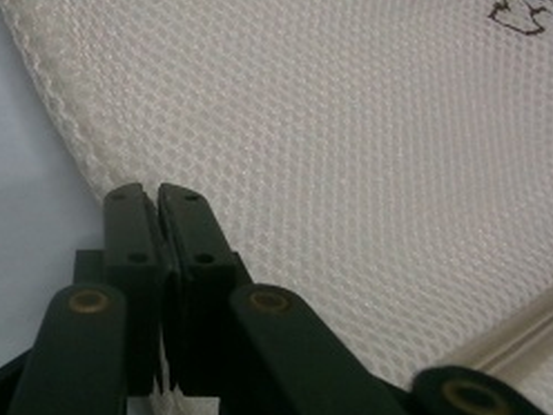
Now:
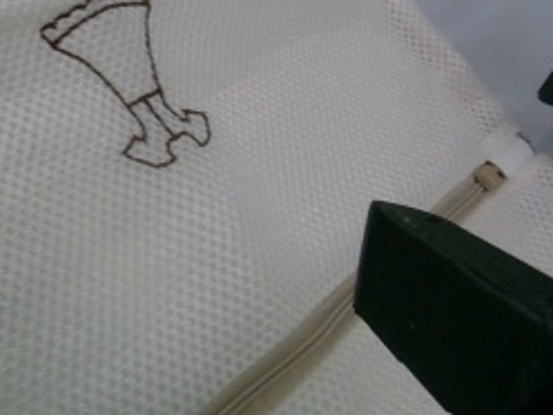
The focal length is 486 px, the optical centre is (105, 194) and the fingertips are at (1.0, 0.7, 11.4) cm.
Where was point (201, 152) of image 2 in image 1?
out of view
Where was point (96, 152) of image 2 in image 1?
[465, 12]
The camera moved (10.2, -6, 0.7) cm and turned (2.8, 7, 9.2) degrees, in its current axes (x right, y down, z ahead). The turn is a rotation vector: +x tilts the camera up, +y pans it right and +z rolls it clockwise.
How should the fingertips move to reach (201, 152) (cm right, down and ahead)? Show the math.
Match in image 1: out of view, so can't triangulate
Depth ≈ 20.4 cm
Right of the camera = (x - centre x) · depth / focal length = (201 - 105) · 20.4 / 486 = 4.0 cm
Down from the camera = (y - centre y) · depth / focal length = (152 - 194) · 20.4 / 486 = -1.8 cm
From the fingertips = (right, down, depth) - fingertips = (4.0, -1.8, 20.4) - (1.0, 0.7, 11.4) = (3.0, -2.5, 9.0) cm
Between the fingers? no
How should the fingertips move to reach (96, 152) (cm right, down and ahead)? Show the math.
Match in image 1: (465, 12)
Lens distortion: small
Corrected for the turn = (465, 12) rotated by (-2.8, -7, -9.2) degrees = (347, 5)
Disparity in x = 347 - 96 = 251 px
Pixels from centre = 347 - 105 = 242 px
Depth = (focal length · move right - pixels from centre · move ahead) / disparity = (486 · 10.2 - 242 · 0.7) / 251 = (4957.2 - 169.4) / 251 = 4787.8 / 251 = 19.1 cm
Right of the camera = (x - centre x) · depth / focal length = (96 - 105) · 19.1 / 486 = -0.4 cm
Down from the camera = (y - centre y) · depth / focal length = (152 - 194) · 19.1 / 486 = -1.7 cm
From the fingertips = (right, down, depth) - fingertips = (-0.4, -1.7, 19.1) - (1.0, 0.7, 11.4) = (-1.4, -2.4, 7.7) cm
Between the fingers? no
